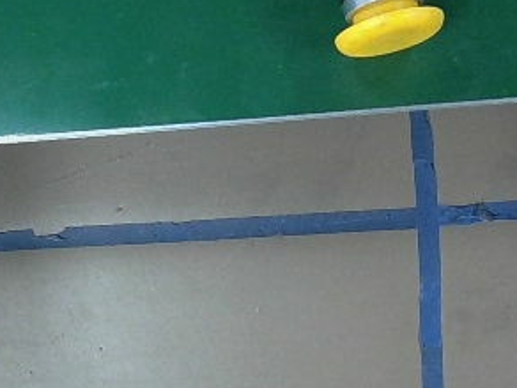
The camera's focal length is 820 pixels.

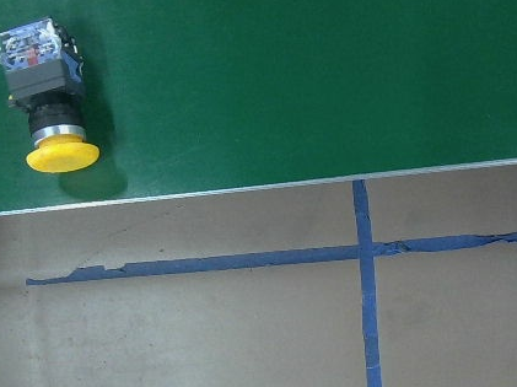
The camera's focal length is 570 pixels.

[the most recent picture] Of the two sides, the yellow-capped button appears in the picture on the left.
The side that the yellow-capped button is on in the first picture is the right.
